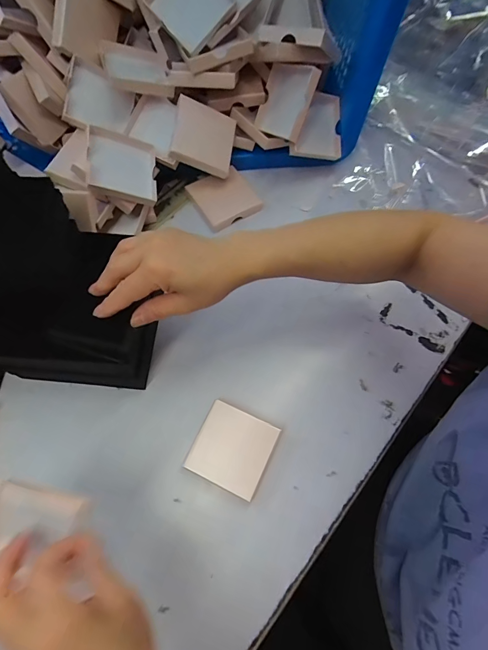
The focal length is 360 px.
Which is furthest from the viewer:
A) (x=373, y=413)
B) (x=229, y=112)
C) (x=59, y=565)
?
(x=229, y=112)

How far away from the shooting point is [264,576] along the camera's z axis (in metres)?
0.342

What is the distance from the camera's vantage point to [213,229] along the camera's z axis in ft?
1.608

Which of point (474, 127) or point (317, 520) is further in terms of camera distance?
point (474, 127)

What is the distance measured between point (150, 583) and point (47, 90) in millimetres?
574

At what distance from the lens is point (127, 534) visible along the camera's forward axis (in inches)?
13.56

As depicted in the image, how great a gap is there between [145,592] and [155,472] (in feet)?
0.341

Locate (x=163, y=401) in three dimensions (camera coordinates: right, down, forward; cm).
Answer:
(-9.1, 8.7, 40.2)

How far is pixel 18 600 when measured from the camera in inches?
8.38

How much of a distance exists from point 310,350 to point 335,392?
5.8 centimetres

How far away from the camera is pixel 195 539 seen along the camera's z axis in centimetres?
35.3

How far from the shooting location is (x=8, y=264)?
31.7 cm

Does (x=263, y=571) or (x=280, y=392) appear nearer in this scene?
(x=263, y=571)

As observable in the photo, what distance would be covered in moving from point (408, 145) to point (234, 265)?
388 mm

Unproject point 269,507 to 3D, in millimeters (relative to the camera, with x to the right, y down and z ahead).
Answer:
(26, 188, 366)

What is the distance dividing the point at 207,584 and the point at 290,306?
1.025 ft

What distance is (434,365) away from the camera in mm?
427

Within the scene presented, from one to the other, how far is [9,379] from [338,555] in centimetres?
45.2

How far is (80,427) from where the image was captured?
38.5cm

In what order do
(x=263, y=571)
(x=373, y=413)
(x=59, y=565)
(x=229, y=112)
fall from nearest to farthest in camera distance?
(x=59, y=565), (x=263, y=571), (x=373, y=413), (x=229, y=112)

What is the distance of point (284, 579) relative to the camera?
0.341 meters

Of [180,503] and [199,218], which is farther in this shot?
[199,218]

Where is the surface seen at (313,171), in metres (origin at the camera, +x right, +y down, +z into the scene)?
(0.101, -0.224, 0.518)
